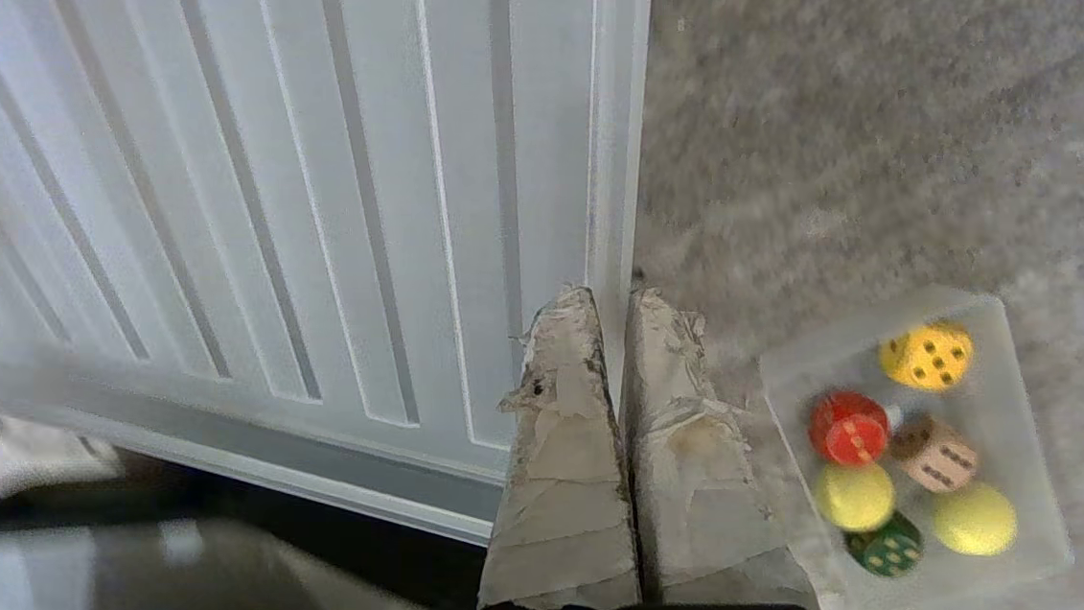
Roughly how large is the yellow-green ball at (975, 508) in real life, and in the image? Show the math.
Real size ~ 6.2 cm
Endpoints: (975, 481), (975, 554)
Size in the image = 554 - 481 = 73 px
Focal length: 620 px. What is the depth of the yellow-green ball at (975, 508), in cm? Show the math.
Depth = focal length * real size / size in the image = 620 * 6.2 / 73 = 52.7 cm
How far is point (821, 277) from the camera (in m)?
0.519
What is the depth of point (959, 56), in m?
0.456
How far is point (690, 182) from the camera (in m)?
0.503
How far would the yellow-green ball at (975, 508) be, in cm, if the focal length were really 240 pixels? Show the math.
Depth = focal length * real size / size in the image = 240 * 6.2 / 73 = 20.4 cm
